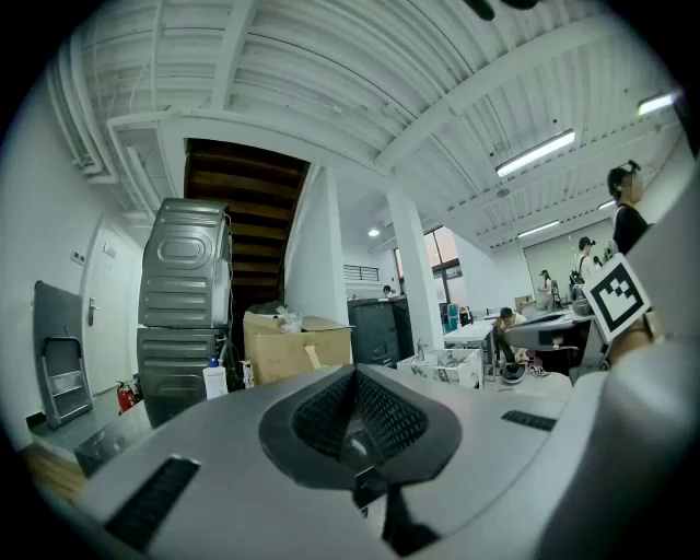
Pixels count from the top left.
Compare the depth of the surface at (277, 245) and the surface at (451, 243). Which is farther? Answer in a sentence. Of the surface at (277, 245) and the surface at (451, 243), the one sitting further away is the surface at (451, 243).
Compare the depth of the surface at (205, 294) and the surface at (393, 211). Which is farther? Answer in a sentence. Of the surface at (205, 294) and the surface at (393, 211), the one sitting further away is the surface at (393, 211).
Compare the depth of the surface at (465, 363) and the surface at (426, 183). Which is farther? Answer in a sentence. Of the surface at (465, 363) and the surface at (426, 183), the one sitting further away is the surface at (426, 183).
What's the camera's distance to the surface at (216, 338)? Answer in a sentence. The surface at (216, 338) has a depth from the camera of 0.78m.
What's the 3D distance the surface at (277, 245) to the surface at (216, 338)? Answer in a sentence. In the real scene, the surface at (277, 245) and the surface at (216, 338) are separated by 1.64m, point to point.
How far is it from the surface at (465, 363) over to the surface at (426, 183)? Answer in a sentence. The distance from the surface at (465, 363) to the surface at (426, 183) is 2.39m.
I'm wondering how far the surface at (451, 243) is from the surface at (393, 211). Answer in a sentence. The straight-line distance between the surface at (393, 211) and the surface at (451, 243) is 5.81m.
